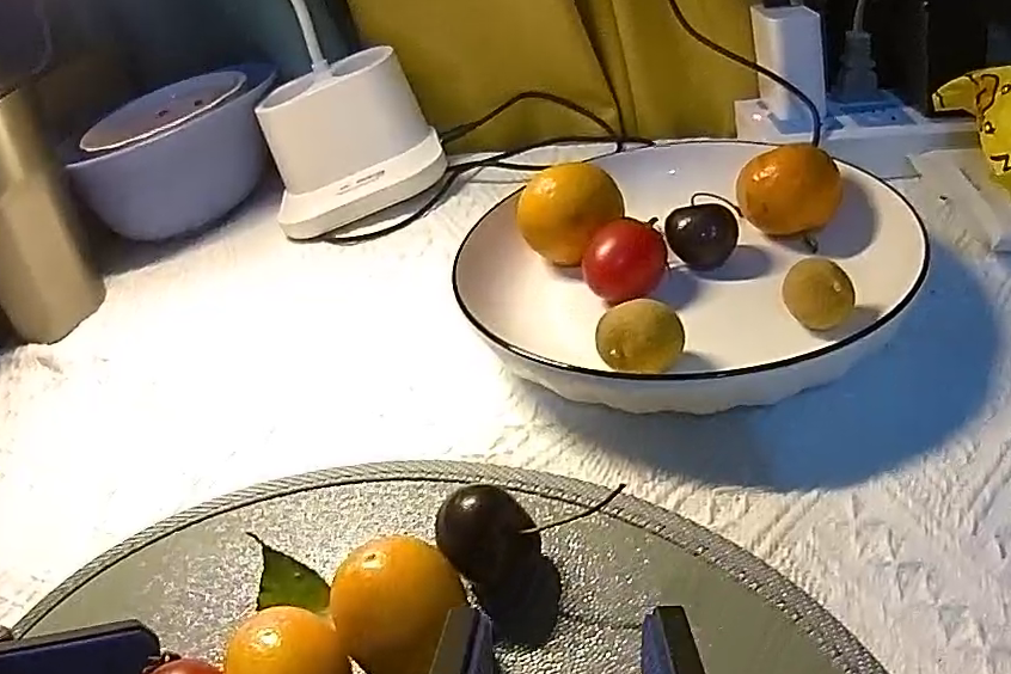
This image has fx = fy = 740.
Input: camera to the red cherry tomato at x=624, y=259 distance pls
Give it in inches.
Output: 10.2 inches or so.
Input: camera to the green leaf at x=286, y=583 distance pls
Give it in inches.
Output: 7.9 inches or so.
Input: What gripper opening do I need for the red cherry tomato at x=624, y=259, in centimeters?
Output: I'd put it at 3.2 centimeters.
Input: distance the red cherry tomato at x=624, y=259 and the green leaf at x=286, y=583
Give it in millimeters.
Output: It's about 159 millimeters.
